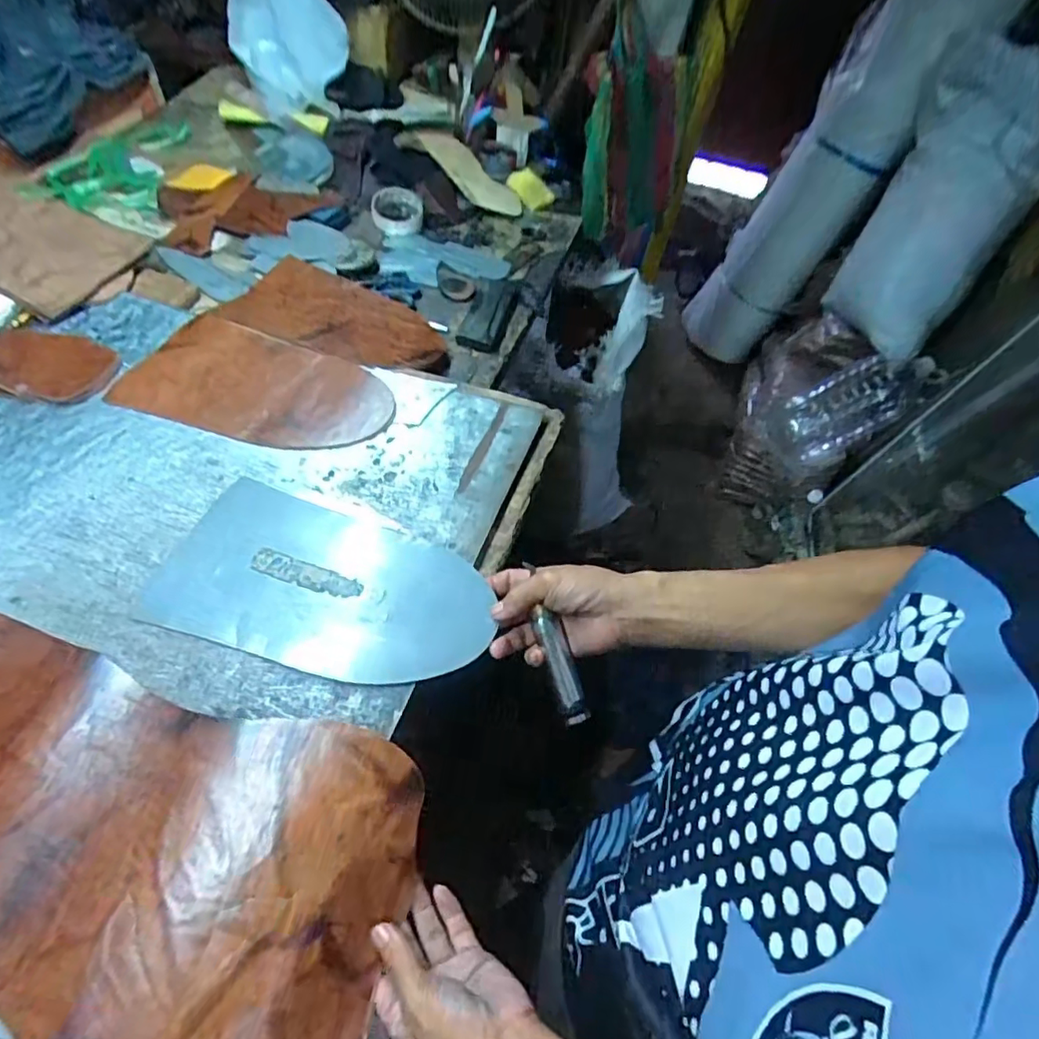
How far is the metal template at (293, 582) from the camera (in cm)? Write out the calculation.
Edges: (178, 543), (488, 646)
True size ≈ 29.8 cm
Size in pixels = √((488 - 178)² + (646 - 543)²) = 327 px
Focal length ≈ 590 px
Depth = focal length × true size / size in pixels = 590 × 29.8 / 327 = 53.8 cm
